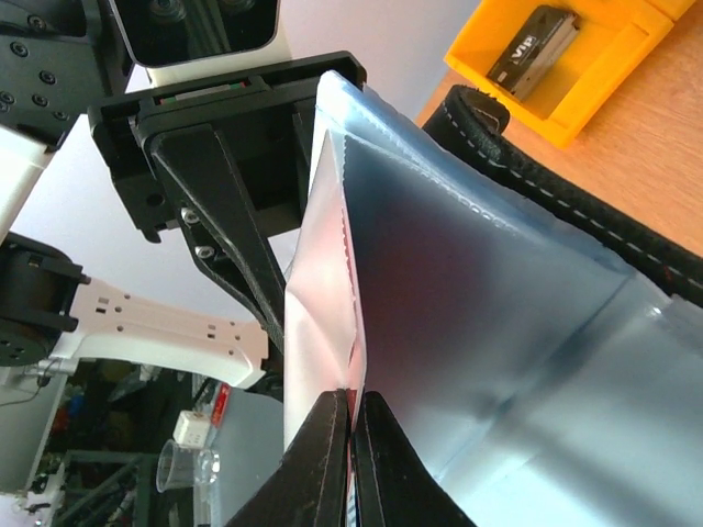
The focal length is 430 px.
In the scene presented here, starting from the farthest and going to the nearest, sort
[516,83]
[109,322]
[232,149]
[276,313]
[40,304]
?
1. [516,83]
2. [109,322]
3. [40,304]
4. [232,149]
5. [276,313]

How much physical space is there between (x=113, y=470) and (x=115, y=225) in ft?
11.75

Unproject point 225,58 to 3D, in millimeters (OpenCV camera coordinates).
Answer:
(-43, -70, 150)

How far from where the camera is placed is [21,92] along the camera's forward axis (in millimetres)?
197

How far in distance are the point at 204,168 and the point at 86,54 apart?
103 mm

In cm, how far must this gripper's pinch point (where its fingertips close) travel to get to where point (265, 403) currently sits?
71.4

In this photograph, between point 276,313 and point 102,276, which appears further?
point 102,276

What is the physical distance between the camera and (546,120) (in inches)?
15.05

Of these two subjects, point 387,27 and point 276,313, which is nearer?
point 276,313

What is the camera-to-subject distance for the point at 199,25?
5.26 inches

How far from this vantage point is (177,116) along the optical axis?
0.451 feet

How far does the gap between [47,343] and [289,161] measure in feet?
1.02

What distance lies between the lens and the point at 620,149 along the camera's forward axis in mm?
369

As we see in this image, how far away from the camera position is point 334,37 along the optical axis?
60.8 centimetres

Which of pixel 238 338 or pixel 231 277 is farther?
pixel 238 338

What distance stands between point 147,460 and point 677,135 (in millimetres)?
4066

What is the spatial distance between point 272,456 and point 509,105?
603 millimetres

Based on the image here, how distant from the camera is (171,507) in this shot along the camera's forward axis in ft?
10.51

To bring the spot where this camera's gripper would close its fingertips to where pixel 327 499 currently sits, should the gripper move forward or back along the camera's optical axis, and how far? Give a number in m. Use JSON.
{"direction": "back", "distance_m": 0.040}

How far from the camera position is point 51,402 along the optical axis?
894 mm

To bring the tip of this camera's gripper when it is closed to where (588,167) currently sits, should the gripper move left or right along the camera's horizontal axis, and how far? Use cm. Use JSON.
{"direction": "right", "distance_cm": 21.7}

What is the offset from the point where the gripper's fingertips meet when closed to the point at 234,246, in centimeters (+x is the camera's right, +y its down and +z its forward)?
(-3.5, -3.8, 3.4)

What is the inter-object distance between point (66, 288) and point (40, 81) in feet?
0.79

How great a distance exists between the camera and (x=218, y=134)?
137 millimetres

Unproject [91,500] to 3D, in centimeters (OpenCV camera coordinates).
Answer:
(-192.6, 180.0, 320.4)

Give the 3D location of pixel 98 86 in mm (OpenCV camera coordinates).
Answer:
(-115, -80, 196)

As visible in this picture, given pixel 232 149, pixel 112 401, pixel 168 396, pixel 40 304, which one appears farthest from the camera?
pixel 112 401
